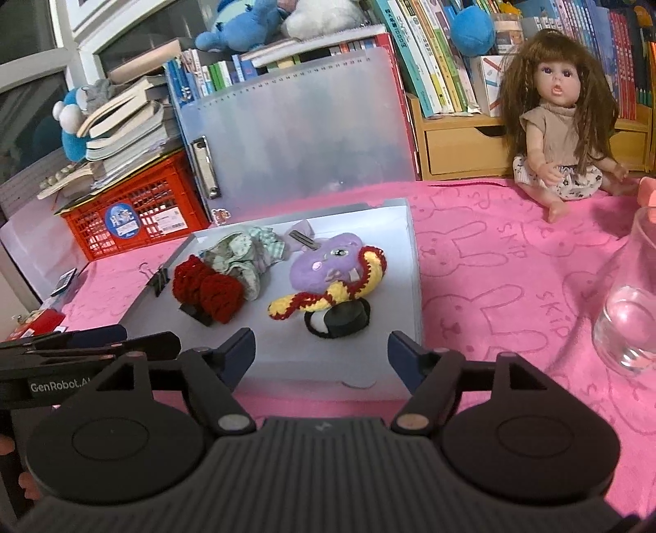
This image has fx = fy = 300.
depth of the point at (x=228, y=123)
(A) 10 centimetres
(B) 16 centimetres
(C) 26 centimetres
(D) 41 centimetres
(D) 41 centimetres
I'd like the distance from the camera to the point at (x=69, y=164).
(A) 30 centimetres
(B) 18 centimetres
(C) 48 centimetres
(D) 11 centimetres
(C) 48 centimetres
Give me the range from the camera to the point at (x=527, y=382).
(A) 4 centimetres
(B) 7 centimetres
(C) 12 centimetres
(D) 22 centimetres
(B) 7 centimetres
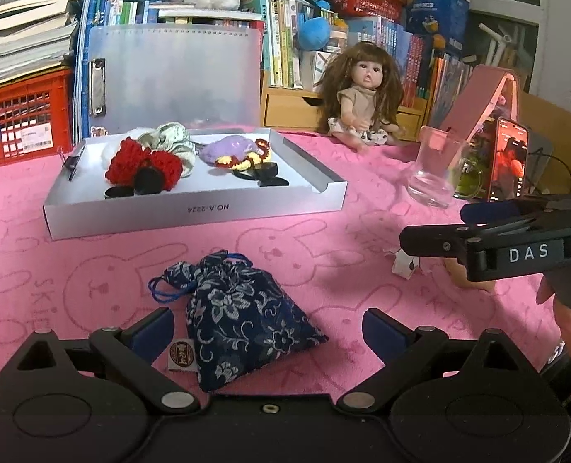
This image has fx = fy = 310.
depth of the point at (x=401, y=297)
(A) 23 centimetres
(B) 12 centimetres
(A) 23 centimetres
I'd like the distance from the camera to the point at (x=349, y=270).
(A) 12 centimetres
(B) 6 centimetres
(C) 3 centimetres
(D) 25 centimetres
(D) 25 centimetres
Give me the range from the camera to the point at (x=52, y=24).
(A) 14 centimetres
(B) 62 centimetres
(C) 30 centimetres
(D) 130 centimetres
(C) 30 centimetres
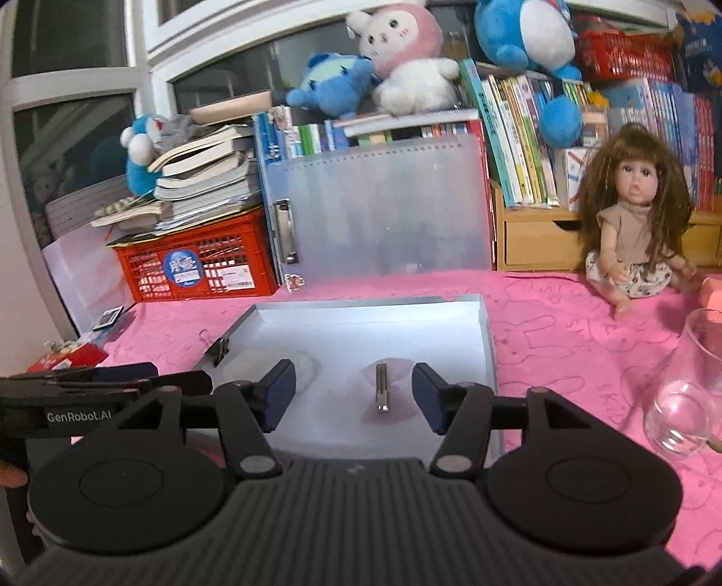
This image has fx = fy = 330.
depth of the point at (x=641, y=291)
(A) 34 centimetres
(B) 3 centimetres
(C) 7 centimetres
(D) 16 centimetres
(A) 34 centimetres
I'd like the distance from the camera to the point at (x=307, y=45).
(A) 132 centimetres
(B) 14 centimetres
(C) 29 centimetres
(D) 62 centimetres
(D) 62 centimetres
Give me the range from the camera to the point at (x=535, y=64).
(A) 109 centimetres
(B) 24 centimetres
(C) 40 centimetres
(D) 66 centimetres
(C) 40 centimetres
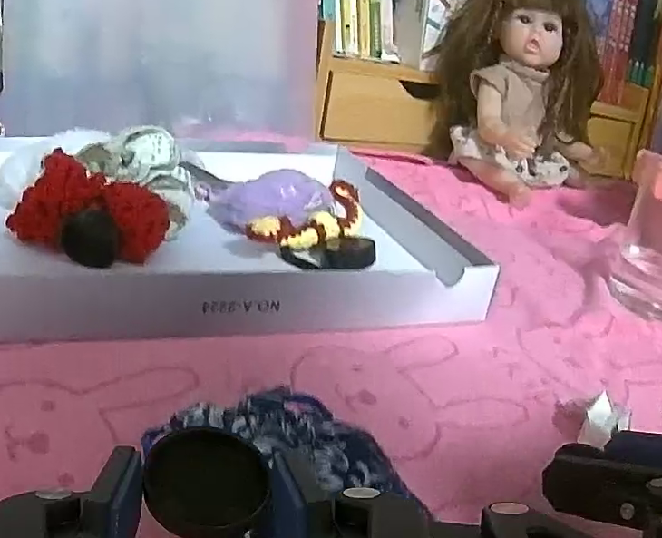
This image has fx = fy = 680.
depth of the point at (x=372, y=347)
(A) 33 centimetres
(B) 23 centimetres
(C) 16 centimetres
(A) 33 centimetres
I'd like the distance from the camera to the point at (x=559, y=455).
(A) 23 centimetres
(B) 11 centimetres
(A) 23 centimetres
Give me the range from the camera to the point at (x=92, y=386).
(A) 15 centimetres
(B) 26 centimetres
(B) 26 centimetres
